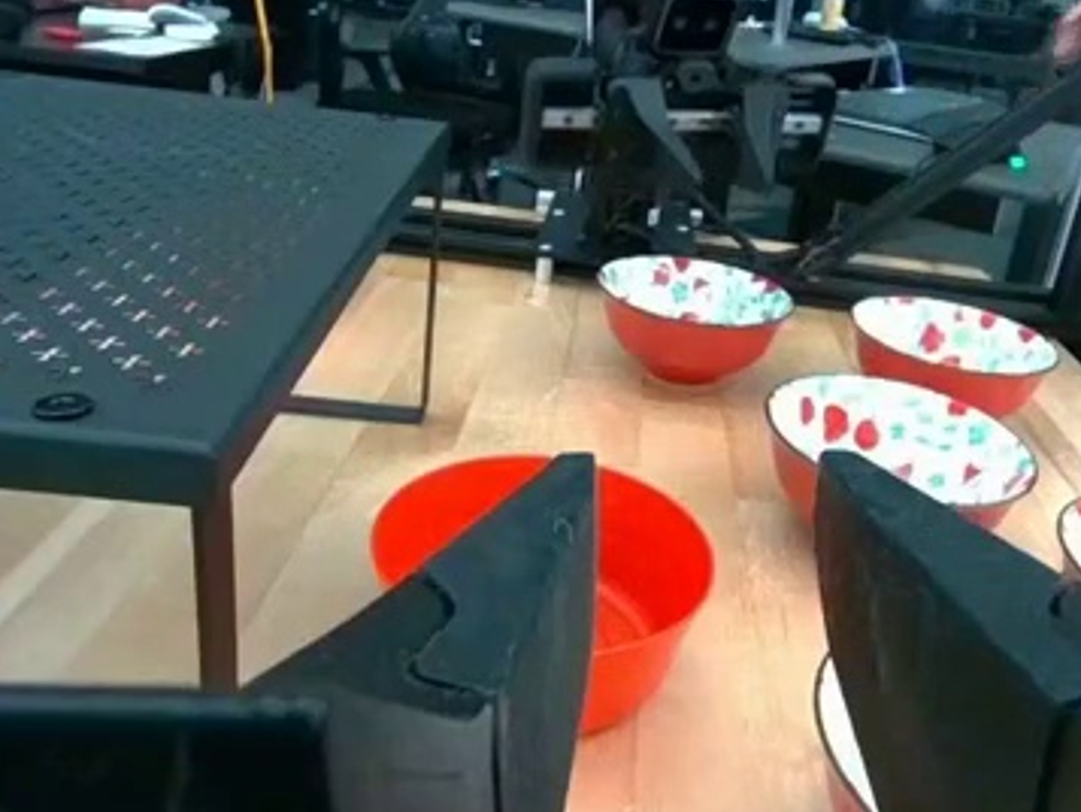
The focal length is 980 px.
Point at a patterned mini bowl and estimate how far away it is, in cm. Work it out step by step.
Pixel: (961, 337)
Opposite edges: (855, 319), (1042, 380)
Size in pixels = sqrt((1042 - 855)^2 + (380 - 319)^2) = 197 px
Actual size ≈ 12.0 cm
Distance from the camera = focal length * actual size / size in pixels = 980 * 12.0 / 197 = 59.7 cm
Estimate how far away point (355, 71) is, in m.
2.035
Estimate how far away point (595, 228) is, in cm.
75.9
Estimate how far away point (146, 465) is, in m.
0.162
